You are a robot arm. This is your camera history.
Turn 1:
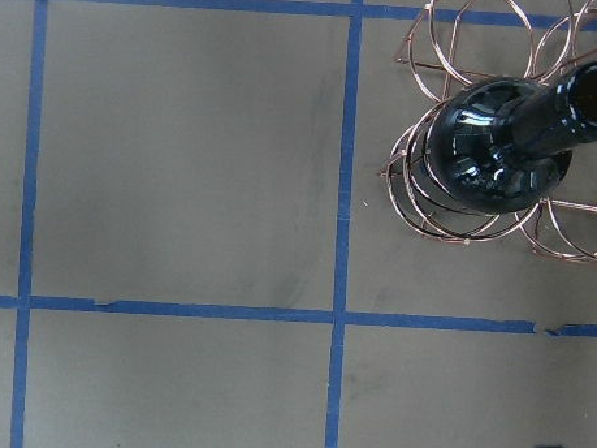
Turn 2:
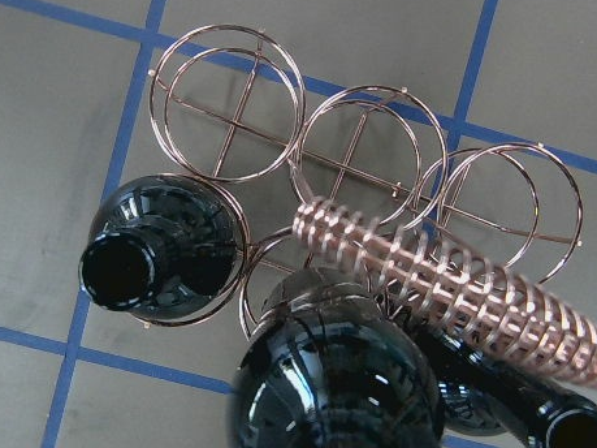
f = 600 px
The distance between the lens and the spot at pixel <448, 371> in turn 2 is 29.5 cm.
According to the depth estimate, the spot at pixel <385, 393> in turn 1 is 47.0 cm from the camera.
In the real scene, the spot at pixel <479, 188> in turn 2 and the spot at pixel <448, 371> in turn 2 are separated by 20.3 cm, point to point.
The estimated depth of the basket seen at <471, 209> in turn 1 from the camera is 32.4 cm.
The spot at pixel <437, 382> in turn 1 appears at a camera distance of 47.0 cm.
